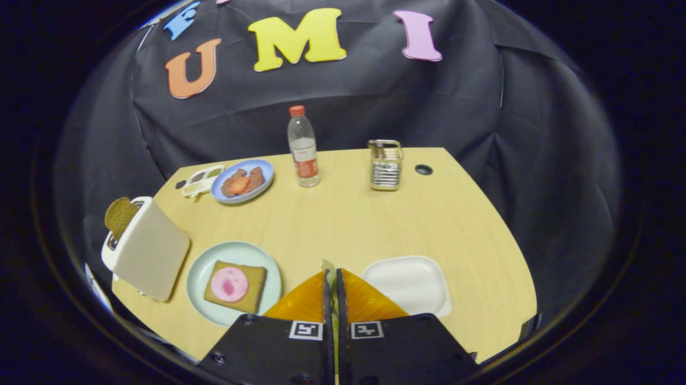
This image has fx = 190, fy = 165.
- What's the spatial distance between pixel column 340, row 103 and pixel column 467, row 112?
Options: 7.5cm | 29.9cm | 59.5cm | 15.0cm
- 59.5cm
- how far past pixel column 426, row 305 is pixel column 422, row 272, depth-wise
Options: 2.6cm | 5.5cm | 23.6cm | 11.4cm
- 5.5cm
- I need to know if pixel column 340, row 103 is closer than 200cm to the camera.
Options: No | Yes
- Yes
- What depth does the camera see pixel column 467, row 112 at?
Options: 134.8cm | 66.4cm
- 66.4cm
- Looking at this photo, is pixel column 433, row 61 or pixel column 298, row 231 farther from where the picture was taken?
Options: pixel column 433, row 61 | pixel column 298, row 231
- pixel column 433, row 61
- Give the 3D distance separating pixel column 433, row 61 and pixel column 298, row 231.
Options: 86.0cm | 45.5cm
- 86.0cm
- How far is it from pixel column 426, row 305 over to pixel column 205, row 161?
Options: 51.4cm | 200.9cm | 101.6cm
- 101.6cm
